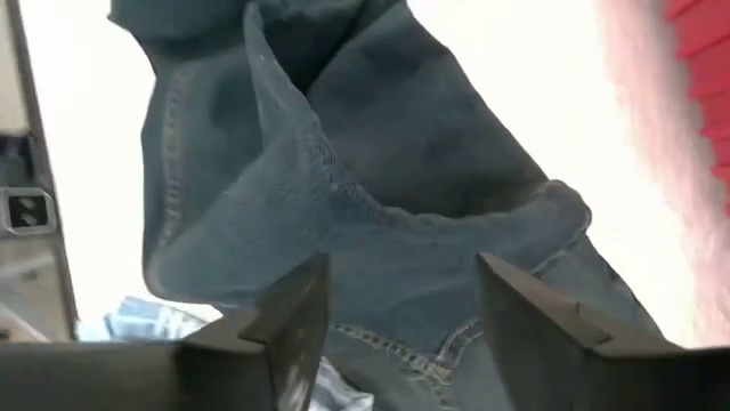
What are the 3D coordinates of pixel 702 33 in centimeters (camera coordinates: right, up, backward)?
(23.5, 12.3, -25.8)

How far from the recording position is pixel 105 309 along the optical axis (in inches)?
16.02

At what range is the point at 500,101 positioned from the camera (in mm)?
327

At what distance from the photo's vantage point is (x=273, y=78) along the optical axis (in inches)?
6.11

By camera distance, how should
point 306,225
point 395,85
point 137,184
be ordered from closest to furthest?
point 306,225 < point 395,85 < point 137,184

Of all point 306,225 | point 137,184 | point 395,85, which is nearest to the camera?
point 306,225

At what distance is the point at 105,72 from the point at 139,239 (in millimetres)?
183

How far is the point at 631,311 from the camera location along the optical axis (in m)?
0.291

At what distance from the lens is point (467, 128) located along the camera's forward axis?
0.885 ft

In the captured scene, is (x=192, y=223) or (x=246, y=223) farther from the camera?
(x=192, y=223)

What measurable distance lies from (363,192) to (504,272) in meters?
0.054

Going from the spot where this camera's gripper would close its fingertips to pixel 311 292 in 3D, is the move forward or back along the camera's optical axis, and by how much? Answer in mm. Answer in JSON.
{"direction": "back", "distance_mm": 31}

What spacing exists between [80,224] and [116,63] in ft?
0.596

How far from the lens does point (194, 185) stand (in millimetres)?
266

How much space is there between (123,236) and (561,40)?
47.7 cm

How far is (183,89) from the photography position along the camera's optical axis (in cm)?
28.1

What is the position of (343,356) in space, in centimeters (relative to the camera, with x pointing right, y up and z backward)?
(-2.2, -13.4, -33.2)

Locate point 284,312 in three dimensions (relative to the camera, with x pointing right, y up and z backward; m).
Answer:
(-0.015, -0.019, -0.068)

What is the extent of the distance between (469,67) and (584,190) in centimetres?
14.8

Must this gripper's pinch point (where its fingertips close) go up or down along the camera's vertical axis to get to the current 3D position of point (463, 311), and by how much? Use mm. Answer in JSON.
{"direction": "down", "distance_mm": 56}

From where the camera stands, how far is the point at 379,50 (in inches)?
10.13

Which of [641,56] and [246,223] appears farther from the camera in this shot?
[641,56]

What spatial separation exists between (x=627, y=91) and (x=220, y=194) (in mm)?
342

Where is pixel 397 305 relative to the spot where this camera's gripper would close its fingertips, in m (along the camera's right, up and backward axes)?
(0.010, -0.050, -0.150)

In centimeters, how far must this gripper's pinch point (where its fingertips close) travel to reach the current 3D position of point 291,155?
5.7

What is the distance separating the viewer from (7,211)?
0.367 metres

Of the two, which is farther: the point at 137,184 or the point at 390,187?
the point at 137,184
